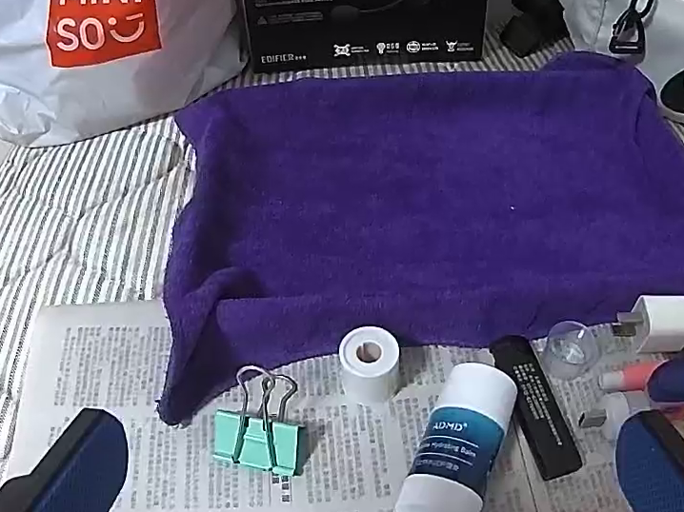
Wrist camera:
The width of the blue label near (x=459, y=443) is 0.032 m.
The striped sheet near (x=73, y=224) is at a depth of 0.384 m.
